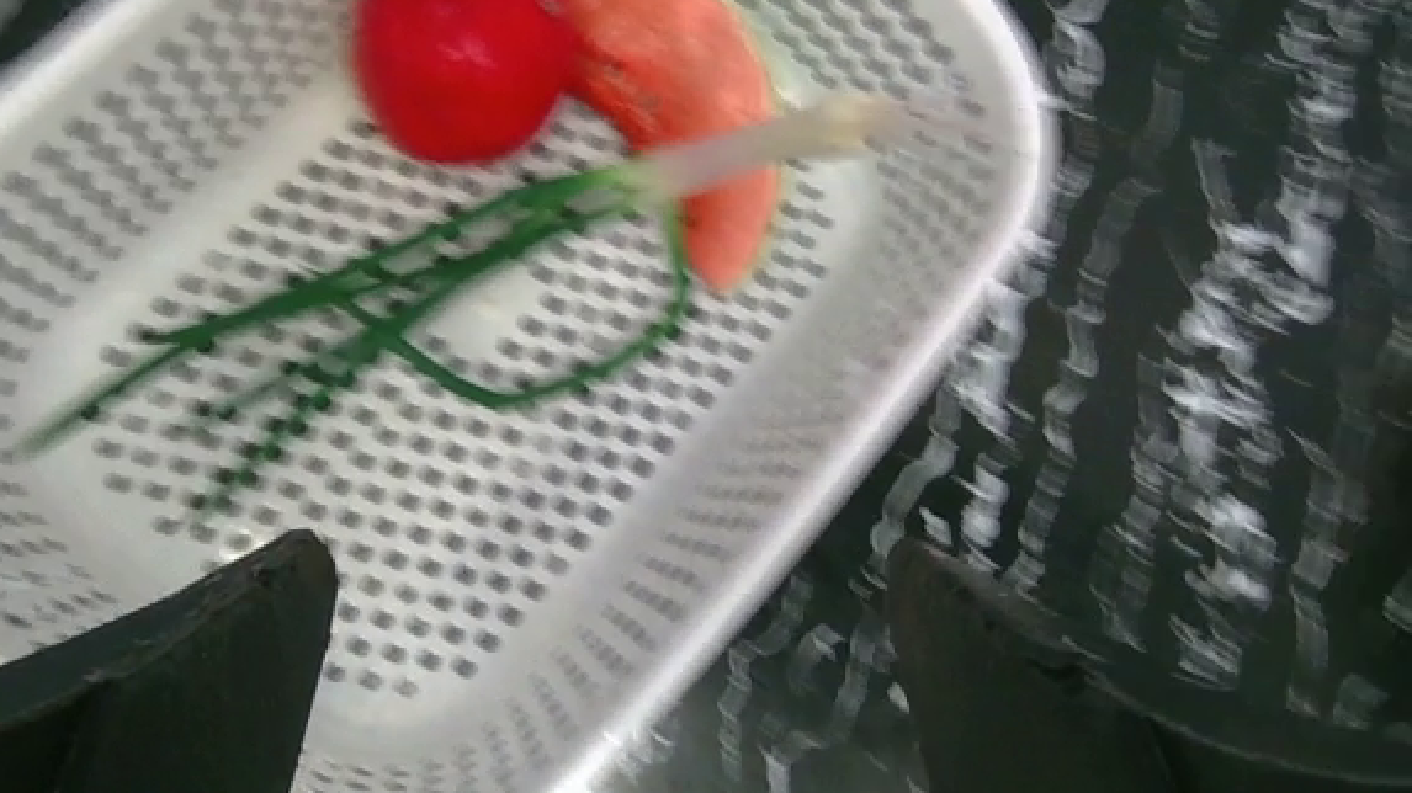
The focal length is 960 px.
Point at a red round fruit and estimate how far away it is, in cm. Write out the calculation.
Position in the image: (466, 45)
Endpoints: (360, 87), (563, 11)
Span in the image = sqrt((563 - 360)^2 + (87 - 11)^2) = 217 px
Actual span: about 6.9 cm
Distance = focal length * actual span / span in the image = 960 * 6.9 / 217 = 30.5 cm
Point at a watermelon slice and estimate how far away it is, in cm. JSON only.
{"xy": [669, 57], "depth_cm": 35.0}
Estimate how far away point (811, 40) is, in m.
0.369
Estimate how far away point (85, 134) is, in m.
0.275
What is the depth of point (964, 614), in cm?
11.3
